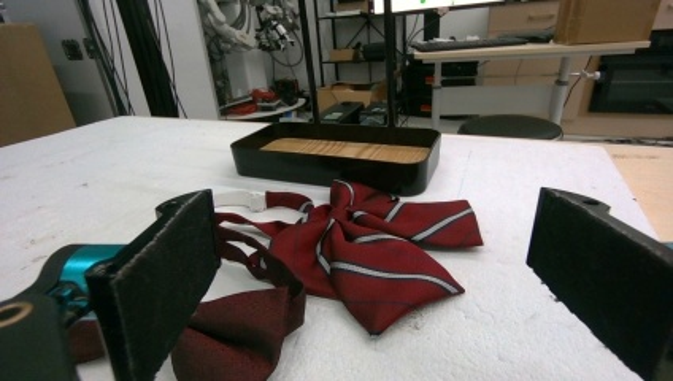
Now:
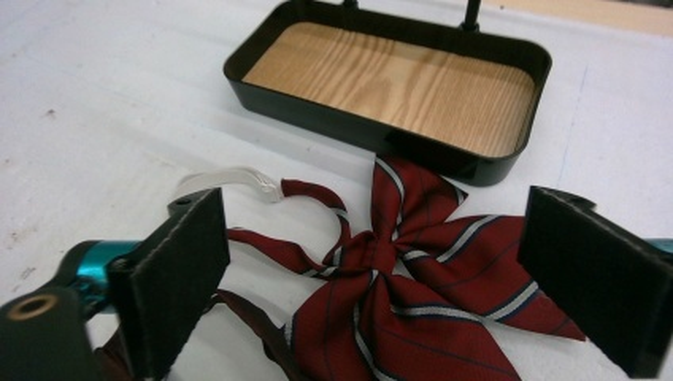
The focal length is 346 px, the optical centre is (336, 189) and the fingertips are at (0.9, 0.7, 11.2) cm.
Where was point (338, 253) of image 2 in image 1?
[306, 216]
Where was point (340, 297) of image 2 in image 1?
[306, 231]
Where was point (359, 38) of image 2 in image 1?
[323, 142]
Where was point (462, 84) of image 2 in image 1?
[392, 154]
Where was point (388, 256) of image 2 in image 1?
[342, 216]
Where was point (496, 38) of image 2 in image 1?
[408, 130]
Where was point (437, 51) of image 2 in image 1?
[374, 144]
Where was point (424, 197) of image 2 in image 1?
[368, 197]
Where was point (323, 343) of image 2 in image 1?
[293, 253]
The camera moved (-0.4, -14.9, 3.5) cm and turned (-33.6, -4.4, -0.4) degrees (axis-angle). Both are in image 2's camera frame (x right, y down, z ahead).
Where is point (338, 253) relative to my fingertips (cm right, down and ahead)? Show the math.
Match in image 1: (306, 216)
Lens distortion: small
With the camera's turn undone = (306, 216) rotated by (33.6, 4.4, 0.4) degrees = (332, -4)
Disparity in y = -4 - 253 = -257 px
Pixels from centre = -4 - 189 = -193 px
Depth = (focal length * move down - pixels from centre * move ahead) / disparity = (346 * (-14.9) - (-193) * 3.5) / (-257) = (-5155.4 - (-675.5)) / (-257) = -4479.9 / (-257) = 17.4 cm
Right of the camera = (x - centre x) * depth / focal length = (338 - 336) * 17.4 / 346 = 0.1 cm
Down from the camera = (y - centre y) * depth / focal length = (253 - 189) * 17.4 / 346 = 3.2 cm
From the fingertips = (right, down, depth) - fingertips = (0.1, 3.2, 17.4) - (0.9, 0.7, 11.2) = (-0.8, 2.5, 6.2) cm
Would closing now pinch that exact spot? no
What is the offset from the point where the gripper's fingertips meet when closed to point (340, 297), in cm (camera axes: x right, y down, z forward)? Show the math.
Match in image 1: (306, 231)
Lens distortion: small
With the camera's turn undone = (306, 231) rotated by (33.6, 4.4, 0.4) degrees = (332, 15)
Disparity in y = 15 - 297 = -282 px
Pixels from centre = 15 - 189 = -174 px
Depth = (focal length * move down - pixels from centre * move ahead) / disparity = (346 * (-14.9) - (-174) * 3.5) / (-282) = (-5155.4 - (-609)) / (-282) = -4546.4 / (-282) = 16.1 cm
Right of the camera = (x - centre x) * depth / focal length = (340 - 336) * 16.1 / 346 = 0.2 cm
Down from the camera = (y - centre y) * depth / focal length = (297 - 189) * 16.1 / 346 = 5.0 cm
From the fingertips = (right, down, depth) - fingertips = (0.2, 5.0, 16.1) - (0.9, 0.7, 11.2) = (-0.7, 4.3, 4.9) cm
Would closing now pinch that exact spot? no
